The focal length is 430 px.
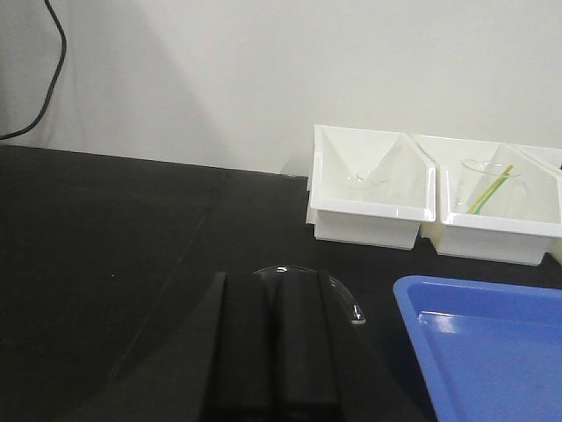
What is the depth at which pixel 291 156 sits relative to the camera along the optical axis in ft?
2.692

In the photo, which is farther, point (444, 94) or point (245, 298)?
point (444, 94)

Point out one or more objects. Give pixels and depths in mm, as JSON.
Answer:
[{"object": "matte black table", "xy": [105, 228], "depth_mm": 566}]

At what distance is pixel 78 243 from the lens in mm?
524

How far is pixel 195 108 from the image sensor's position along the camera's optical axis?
808mm

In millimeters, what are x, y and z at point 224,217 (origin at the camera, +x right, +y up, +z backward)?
(-68, -37, -623)

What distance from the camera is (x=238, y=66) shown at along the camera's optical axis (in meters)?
0.775

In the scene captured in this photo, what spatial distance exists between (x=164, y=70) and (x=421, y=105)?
46.4 centimetres

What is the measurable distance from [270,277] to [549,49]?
2.643ft

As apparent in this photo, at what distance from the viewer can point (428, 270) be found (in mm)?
527

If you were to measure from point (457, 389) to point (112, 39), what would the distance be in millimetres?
749

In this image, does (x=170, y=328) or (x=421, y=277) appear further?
(x=421, y=277)

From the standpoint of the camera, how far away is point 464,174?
0.626m

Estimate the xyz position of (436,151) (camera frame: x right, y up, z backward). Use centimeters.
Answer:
(27.7, 6.7, -72.5)

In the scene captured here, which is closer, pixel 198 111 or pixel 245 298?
pixel 245 298

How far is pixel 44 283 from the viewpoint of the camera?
445mm

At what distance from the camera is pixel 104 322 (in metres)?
0.397

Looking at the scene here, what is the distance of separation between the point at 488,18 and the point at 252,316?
2.556ft
